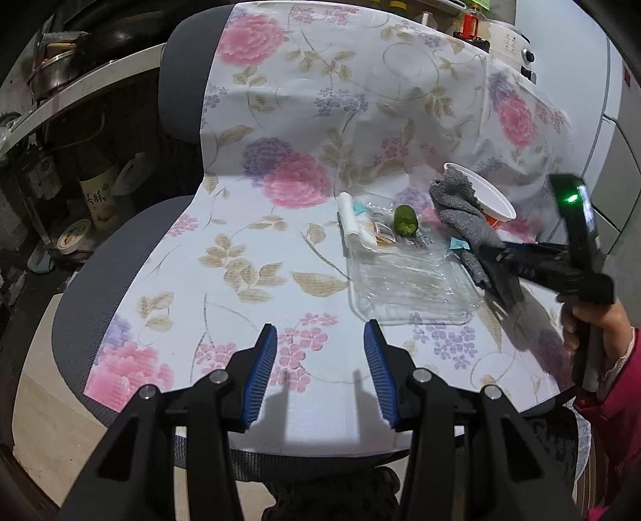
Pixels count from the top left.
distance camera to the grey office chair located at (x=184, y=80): 25 cm
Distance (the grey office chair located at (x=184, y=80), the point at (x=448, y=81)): 42 cm
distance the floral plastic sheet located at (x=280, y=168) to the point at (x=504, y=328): 38 cm
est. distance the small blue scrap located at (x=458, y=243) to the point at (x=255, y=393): 28 cm
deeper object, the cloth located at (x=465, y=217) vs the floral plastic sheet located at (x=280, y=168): the floral plastic sheet
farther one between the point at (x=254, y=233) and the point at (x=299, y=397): the point at (x=254, y=233)
